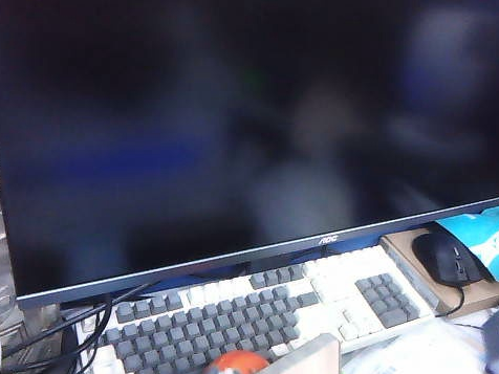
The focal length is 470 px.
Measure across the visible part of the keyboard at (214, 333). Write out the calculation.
True size ≈ 43.6 cm
Endpoints: (85, 373), (404, 276)
Size in pixels = √((404 − 85)² + (373 − 276)²) = 333 px
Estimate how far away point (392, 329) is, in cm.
62.0
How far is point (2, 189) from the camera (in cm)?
33.5
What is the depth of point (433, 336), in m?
0.650
